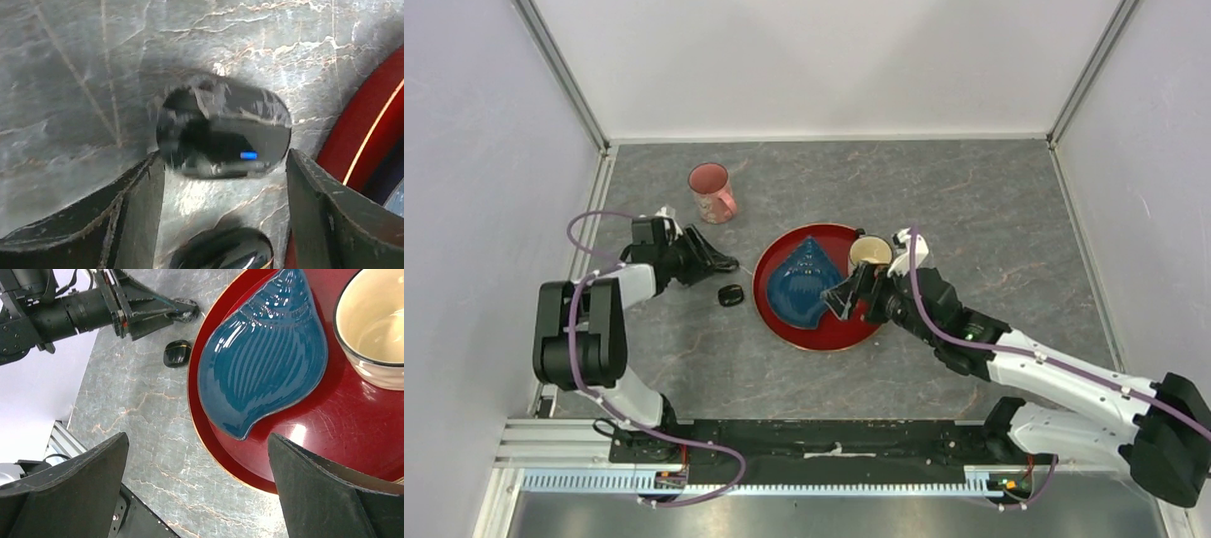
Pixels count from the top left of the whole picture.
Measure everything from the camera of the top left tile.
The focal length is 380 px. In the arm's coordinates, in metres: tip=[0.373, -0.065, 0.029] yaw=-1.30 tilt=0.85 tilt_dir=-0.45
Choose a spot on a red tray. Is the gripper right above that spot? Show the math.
Red tray: at (370, 110)
Where the gripper would land: (225, 159)
Error right in the picture ≈ 0.100 m
Error up in the picture ≈ 0.001 m
Picture right, in the arm's axes = (cos(yaw), sin(yaw)) = (cos(-1.30), sin(-1.30)) = (0.267, -0.964)
Picture up, in the arm's axes = (-sin(yaw), cos(yaw)) = (0.964, 0.267)
Move = error right × picture right + error up × picture up = 0.100 × (0.267, -0.964) + 0.001 × (0.964, 0.267) = (0.028, -0.096) m
Target = tip + move = (0.373, -0.065) + (0.028, -0.096) = (0.401, -0.161) m
Distance to move = √(0.028² + (-0.096)²) = 0.100 m
Lined up (within 0.02 m)? 0.100 ≥ 0.02, so no
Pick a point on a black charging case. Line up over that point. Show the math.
Black charging case: at (222, 125)
Where the gripper would land: (225, 159)
Error right in the picture ≈ -0.005 m
Error up in the picture ≈ 0.016 m
Picture right, in the arm's axes = (cos(yaw), sin(yaw)) = (cos(-1.30), sin(-1.30)) = (0.267, -0.964)
Picture up, in the arm's axes = (-sin(yaw), cos(yaw)) = (0.964, 0.267)
Move = error right × picture right + error up × picture up = -0.005 × (0.267, -0.964) + 0.016 × (0.964, 0.267) = (0.014, 0.009) m
Target = tip + move = (0.373, -0.065) + (0.014, 0.009) = (0.387, -0.056) m
Distance to move = √(0.014² + 0.009²) = 0.017 m
Lined up to begin with (within 0.02 m)? 0.017 < 0.02, so yes
